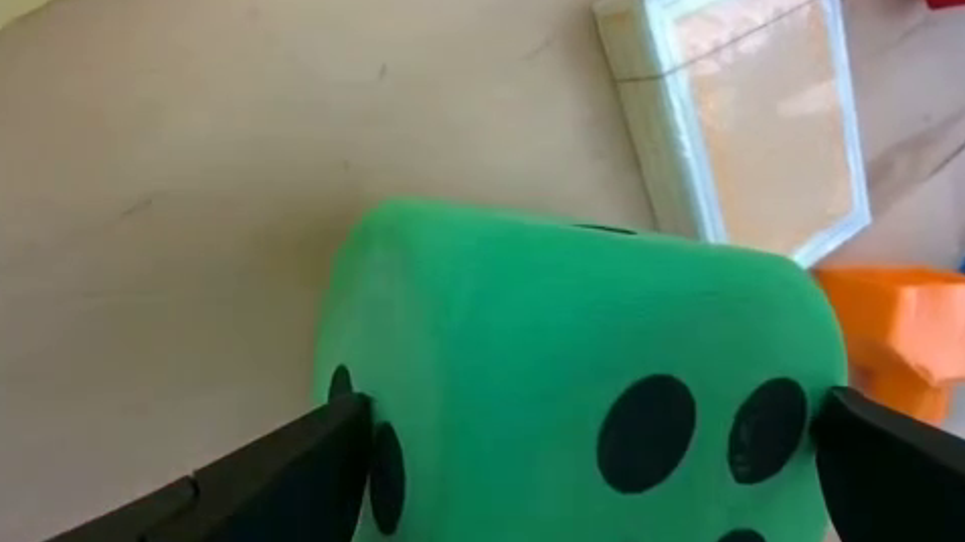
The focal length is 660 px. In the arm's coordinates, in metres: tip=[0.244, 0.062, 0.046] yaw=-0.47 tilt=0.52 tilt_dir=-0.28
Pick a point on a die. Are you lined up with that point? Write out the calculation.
Die: at (583, 437)
Where the gripper would land: (589, 418)
Offset right in the image ≈ -0.015 m
Offset up in the image ≈ 0.009 m (as if seen from straight overhead; perspective puts the point's pixel below the landing spot)
Image right, in the arm's axes = (cos(yaw), sin(yaw)) = (cos(-0.47), sin(-0.47)) = (0.892, -0.453)
Image up, in the arm's axes = (-sin(yaw), cos(yaw)) = (0.453, 0.892)
Move = offset right × image right + offset up × image up = -0.015 × (0.892, -0.453) + 0.009 × (0.453, 0.892) = (-0.009, 0.015) m
New position = tip + move = (0.244, 0.062) + (-0.009, 0.015) = (0.235, 0.077) m
Distance to move = √((-0.009)² + 0.015²) = 0.017 m
Lined up (within 0.02 m)? 0.017 < 0.02, so yes
